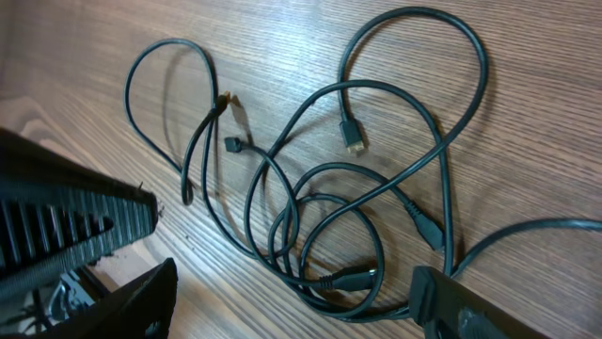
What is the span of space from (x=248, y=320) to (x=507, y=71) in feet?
1.01

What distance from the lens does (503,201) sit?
20.4cm

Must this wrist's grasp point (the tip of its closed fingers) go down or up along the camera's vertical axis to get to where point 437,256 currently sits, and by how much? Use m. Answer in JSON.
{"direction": "down", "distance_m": 0.030}

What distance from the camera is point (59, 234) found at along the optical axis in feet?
0.38

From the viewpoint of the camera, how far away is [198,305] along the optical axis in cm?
34.1

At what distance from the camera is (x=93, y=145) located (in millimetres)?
445

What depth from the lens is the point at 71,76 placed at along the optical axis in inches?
18.78

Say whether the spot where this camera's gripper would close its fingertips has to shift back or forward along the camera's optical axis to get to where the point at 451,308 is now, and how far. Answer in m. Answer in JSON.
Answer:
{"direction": "back", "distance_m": 0.022}

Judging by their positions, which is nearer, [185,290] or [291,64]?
[291,64]

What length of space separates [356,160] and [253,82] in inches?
5.20

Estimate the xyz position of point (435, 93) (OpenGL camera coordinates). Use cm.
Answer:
(10.1, 5.5, -22.4)

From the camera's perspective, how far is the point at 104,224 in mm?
120

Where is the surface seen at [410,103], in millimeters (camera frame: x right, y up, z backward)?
(85, 50, -230)

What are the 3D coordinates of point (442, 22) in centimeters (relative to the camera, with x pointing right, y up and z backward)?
(10.6, 10.8, -22.2)

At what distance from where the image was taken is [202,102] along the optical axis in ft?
1.11

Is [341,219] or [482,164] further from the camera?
[341,219]

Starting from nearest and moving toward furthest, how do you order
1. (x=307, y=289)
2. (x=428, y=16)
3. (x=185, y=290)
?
(x=428, y=16) → (x=307, y=289) → (x=185, y=290)

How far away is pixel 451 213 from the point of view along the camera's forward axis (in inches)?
8.46

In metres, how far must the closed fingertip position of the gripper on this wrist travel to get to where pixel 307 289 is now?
0.19

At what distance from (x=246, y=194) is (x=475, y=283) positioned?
0.21 metres

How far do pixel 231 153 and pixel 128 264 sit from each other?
0.758ft

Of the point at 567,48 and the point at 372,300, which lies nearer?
the point at 567,48

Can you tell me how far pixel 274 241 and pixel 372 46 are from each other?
0.19 metres

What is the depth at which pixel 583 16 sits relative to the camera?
18.5cm

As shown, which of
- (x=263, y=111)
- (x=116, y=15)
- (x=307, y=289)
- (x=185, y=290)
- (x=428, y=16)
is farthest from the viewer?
(x=116, y=15)

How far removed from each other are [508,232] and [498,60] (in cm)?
11.6

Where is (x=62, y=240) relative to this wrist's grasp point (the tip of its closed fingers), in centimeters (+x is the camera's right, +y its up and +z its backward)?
(-9.0, 0.8, -2.0)
